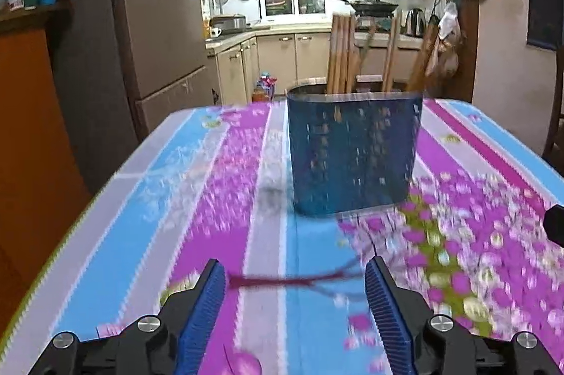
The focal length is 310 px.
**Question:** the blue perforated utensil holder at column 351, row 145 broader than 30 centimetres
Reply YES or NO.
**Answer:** NO

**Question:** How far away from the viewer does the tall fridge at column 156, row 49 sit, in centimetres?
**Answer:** About 85.1 centimetres

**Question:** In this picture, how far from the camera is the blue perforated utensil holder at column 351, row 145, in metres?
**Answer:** About 0.307 metres

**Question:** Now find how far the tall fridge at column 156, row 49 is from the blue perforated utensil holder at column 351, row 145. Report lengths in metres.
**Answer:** About 0.829 metres

